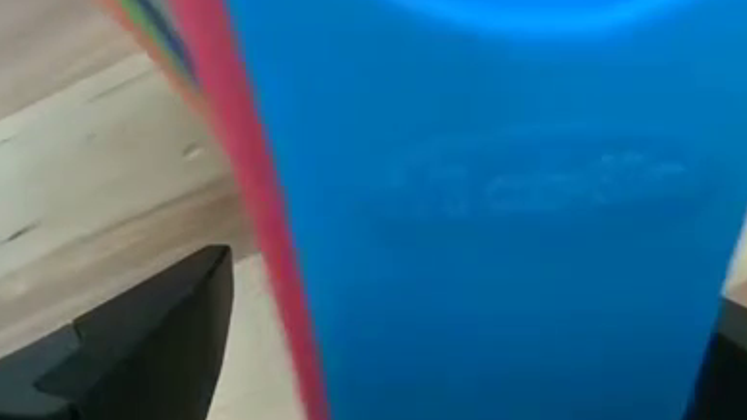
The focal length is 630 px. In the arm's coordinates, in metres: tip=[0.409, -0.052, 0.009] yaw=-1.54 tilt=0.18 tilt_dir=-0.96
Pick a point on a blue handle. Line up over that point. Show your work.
Blue handle: at (523, 18)
Spot straight below the gripper: (416, 276)
Offset right in the image ~ -0.005 m (measured parallel to the ground, though from here the point appears right of the landing spot)
Offset up in the image ~ 0.045 m
Image right, in the arm's axes = (cos(yaw), sin(yaw)) = (cos(-1.54), sin(-1.54)) = (0.031, -1.000)
Image up, in the arm's axes = (-sin(yaw), cos(yaw)) = (1.000, 0.031)
Move = offset right * image right + offset up * image up = -0.005 * (0.031, -1.000) + 0.045 * (1.000, 0.031) = (0.045, 0.006) m
Goal = tip + move = (0.409, -0.052) + (0.045, 0.006) = (0.454, -0.046) m
Length of the move = sqrt(0.045**2 + 0.006**2) = 0.045 m
Lined up to begin with (within 0.02 m)? 0.045 >= 0.02, so no
